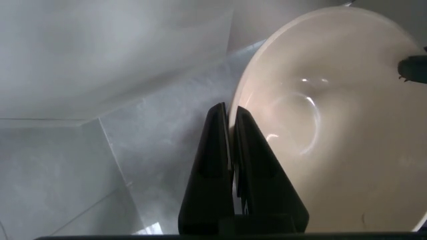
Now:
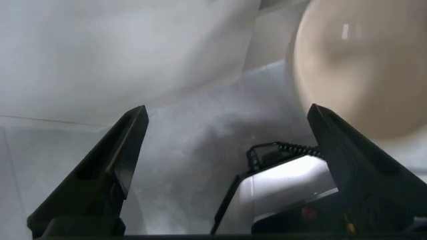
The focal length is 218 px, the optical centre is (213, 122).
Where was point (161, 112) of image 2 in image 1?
[145, 100]
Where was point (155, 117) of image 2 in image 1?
[141, 104]
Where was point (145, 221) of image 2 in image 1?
[139, 212]
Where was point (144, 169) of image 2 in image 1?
[133, 160]
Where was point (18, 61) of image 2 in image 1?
out of view
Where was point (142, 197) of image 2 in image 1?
[134, 188]
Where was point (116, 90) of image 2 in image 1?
[89, 80]
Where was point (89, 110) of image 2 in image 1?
[63, 104]
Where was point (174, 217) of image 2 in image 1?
[168, 205]
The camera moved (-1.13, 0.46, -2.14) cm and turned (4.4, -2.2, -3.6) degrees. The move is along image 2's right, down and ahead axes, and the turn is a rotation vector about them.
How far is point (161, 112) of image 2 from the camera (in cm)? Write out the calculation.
Match in image 1: (145, 100)
Lens distortion: small
With the camera's turn undone = (145, 100) rotated by (-4.4, 2.2, 3.6) degrees = (155, 113)
Shift in x = 155 - 161 = -6 px, too small to triangulate
Estimated depth: about 72.4 cm
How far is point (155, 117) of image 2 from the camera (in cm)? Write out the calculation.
Match in image 1: (141, 104)
Lens distortion: small
With the camera's turn undone = (141, 104) rotated by (-4.4, 2.2, 3.6) degrees = (151, 117)
Shift in x = 151 - 155 = -4 px, too small to triangulate
Estimated depth: about 72.4 cm
